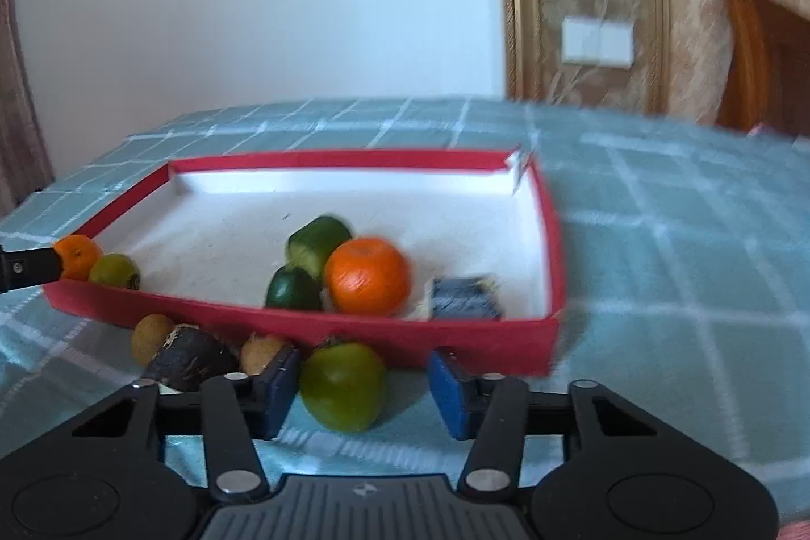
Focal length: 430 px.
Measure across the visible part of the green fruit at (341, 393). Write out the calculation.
Physical size ≈ 3.4 cm
Edges: (339, 431), (345, 342)
Size in pixels = √((345 − 339)² + (431 − 342)²) = 89 px
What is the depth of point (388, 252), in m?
0.204
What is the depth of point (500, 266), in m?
0.238
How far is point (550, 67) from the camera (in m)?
0.742
